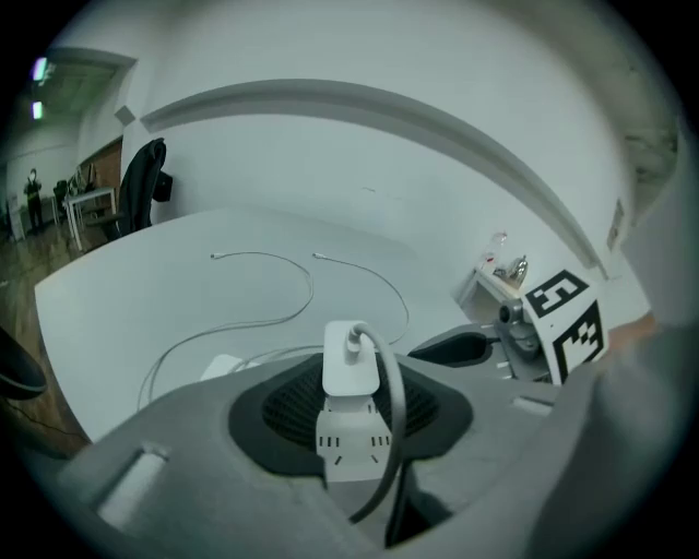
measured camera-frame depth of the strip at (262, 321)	21 cm
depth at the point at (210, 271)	27 cm
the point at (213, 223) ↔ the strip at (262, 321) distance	53 cm
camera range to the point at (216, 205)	101 cm
